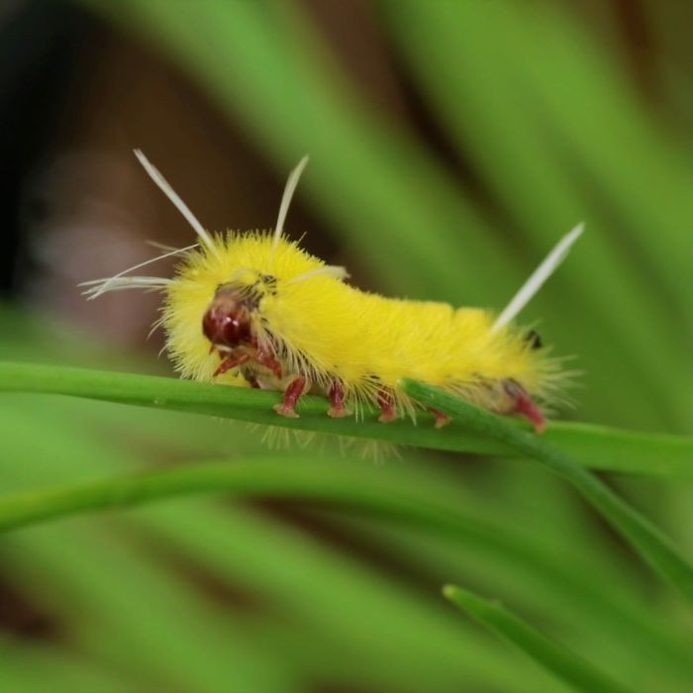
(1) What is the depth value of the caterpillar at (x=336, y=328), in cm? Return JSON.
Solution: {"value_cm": 9.3}
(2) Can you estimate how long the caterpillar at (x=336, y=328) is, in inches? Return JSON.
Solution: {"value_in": 1.2}
